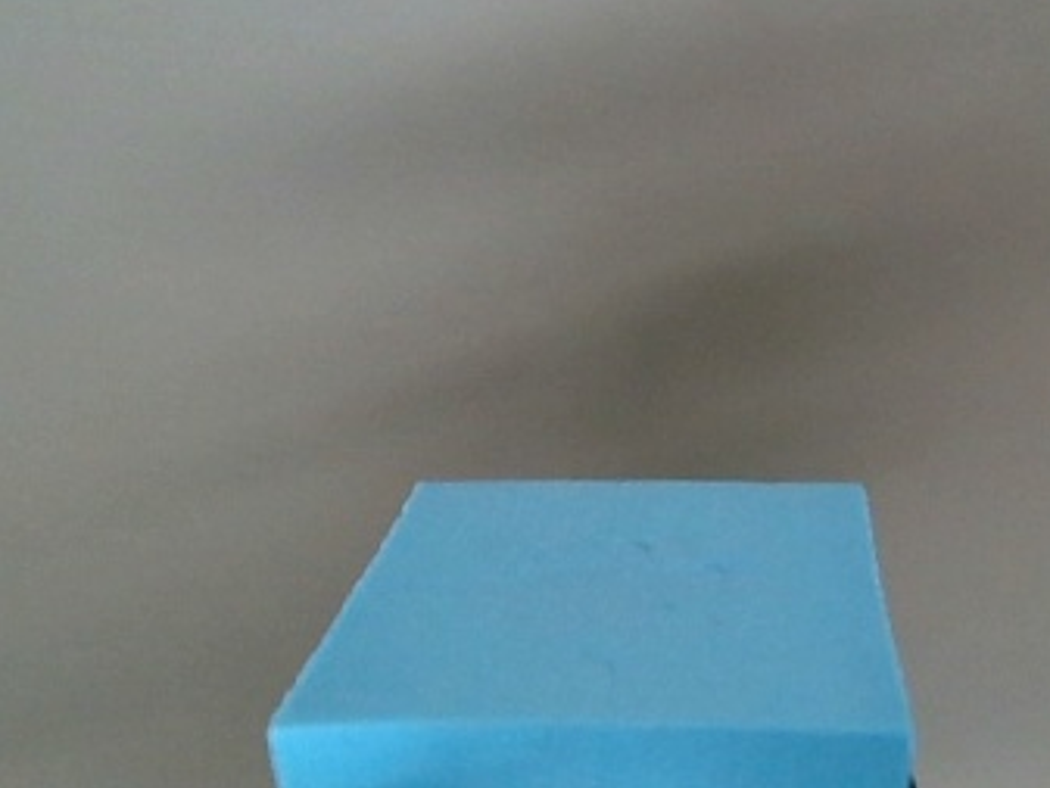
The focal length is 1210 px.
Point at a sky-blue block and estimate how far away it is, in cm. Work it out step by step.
Position in the image: (590, 749)
Edge pixels: (275, 772), (911, 772)
Size in the image = 911 - 275 = 636 px
Actual size ≈ 6.2 cm
Depth = focal length * actual size / size in the image = 1210 * 6.2 / 636 = 11.8 cm
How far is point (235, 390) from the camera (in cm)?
34.1
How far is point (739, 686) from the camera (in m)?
0.12
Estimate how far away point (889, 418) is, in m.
0.36
